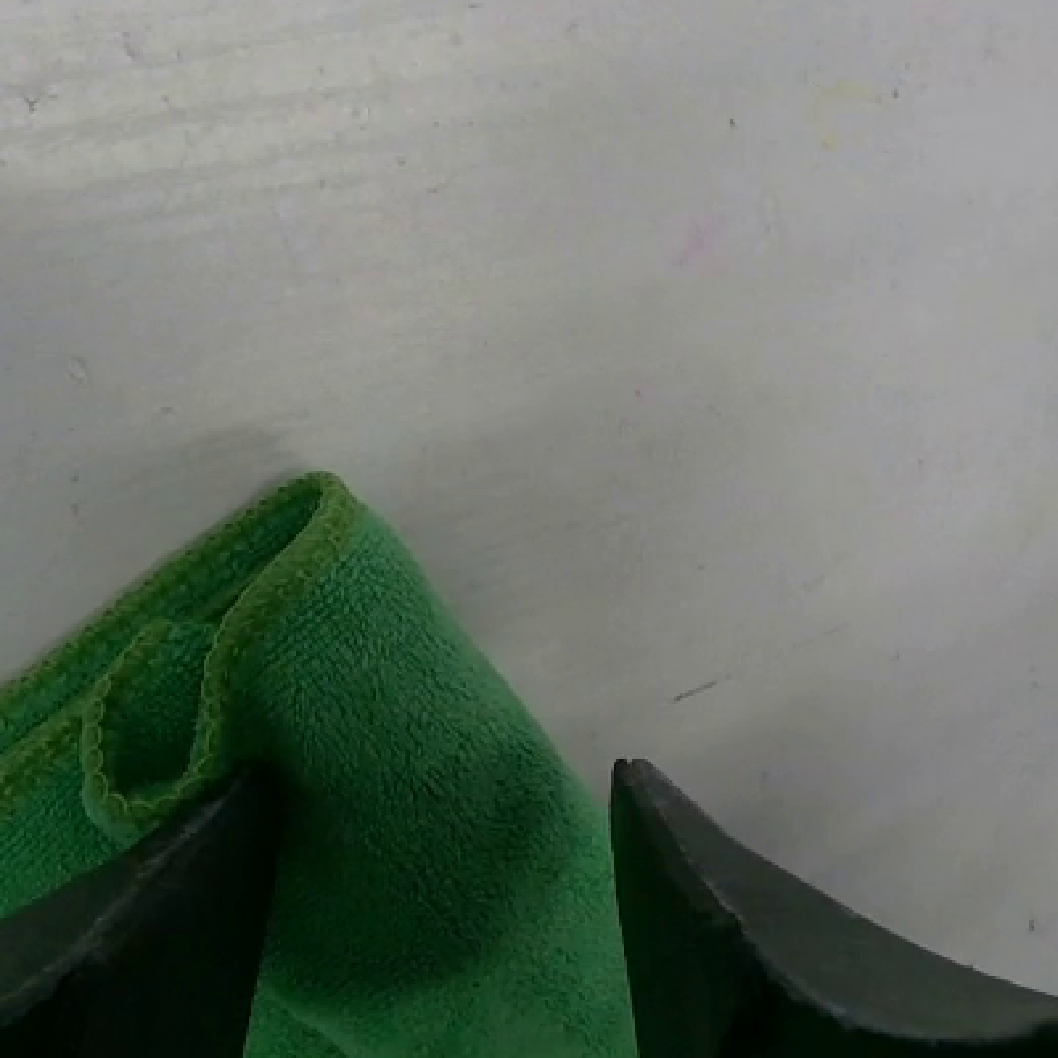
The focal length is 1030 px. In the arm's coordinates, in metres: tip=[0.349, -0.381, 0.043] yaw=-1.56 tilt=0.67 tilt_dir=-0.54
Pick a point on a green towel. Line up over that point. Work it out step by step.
Green towel: pixel (443, 990)
Spot straight below the gripper: (445, 771)
Gap right in the image ≈ -0.001 m
Gap up in the image ≈ -0.036 m
Image right, in the arm's axes = (cos(yaw), sin(yaw)) = (cos(-1.56), sin(-1.56)) = (0.011, -1.000)
Image up, in the arm's axes = (-sin(yaw), cos(yaw)) = (1.000, 0.011)
Move = gap right × image right + gap up × image up = -0.001 × (0.011, -1.000) + (-0.036) × (1.000, 0.011) = (-0.036, 0.001) m
Goal = tip + move = (0.349, -0.381) + (-0.036, 0.001) = (0.313, -0.380) m
Distance to move = √((-0.036)² + 0.001²) = 0.036 m
Lined up to begin with (within 0.02 m)? 0.036 ≥ 0.02, so no
